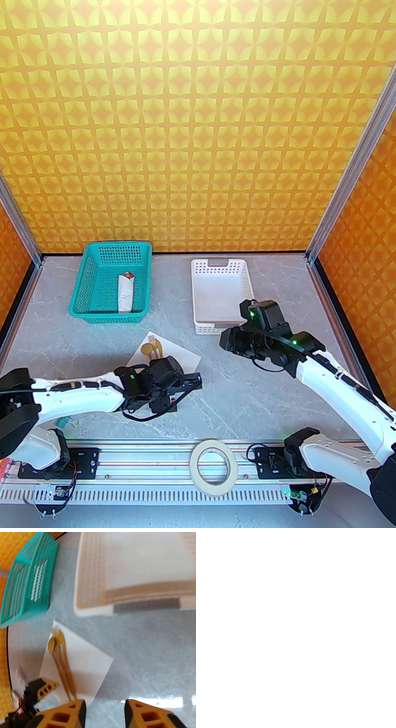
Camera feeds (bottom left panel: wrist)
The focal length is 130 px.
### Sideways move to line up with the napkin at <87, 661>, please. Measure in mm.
left 34 mm

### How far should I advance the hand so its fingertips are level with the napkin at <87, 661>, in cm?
16.1 cm

